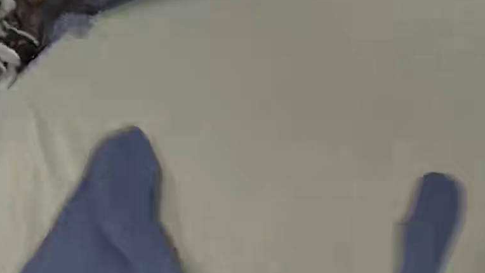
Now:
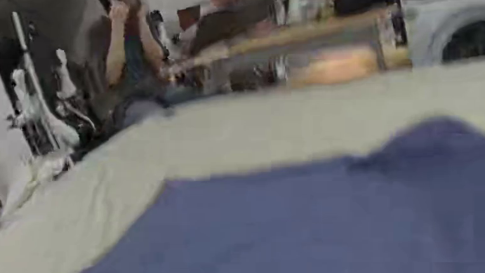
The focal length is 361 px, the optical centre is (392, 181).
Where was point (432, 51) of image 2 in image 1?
out of view
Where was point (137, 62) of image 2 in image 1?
out of view
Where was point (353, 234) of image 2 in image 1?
out of view
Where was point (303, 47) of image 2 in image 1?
out of view
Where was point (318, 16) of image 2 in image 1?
out of view
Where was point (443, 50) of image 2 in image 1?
out of view
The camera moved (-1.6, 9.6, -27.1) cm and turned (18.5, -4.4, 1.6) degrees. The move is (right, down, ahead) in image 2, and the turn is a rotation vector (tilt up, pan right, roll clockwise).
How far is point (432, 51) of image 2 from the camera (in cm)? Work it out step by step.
In image 1: out of view, so can't triangulate
Depth ~ 131.4 cm
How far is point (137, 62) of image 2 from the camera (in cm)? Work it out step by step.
In image 1: out of view, so can't triangulate
Depth ~ 146.2 cm
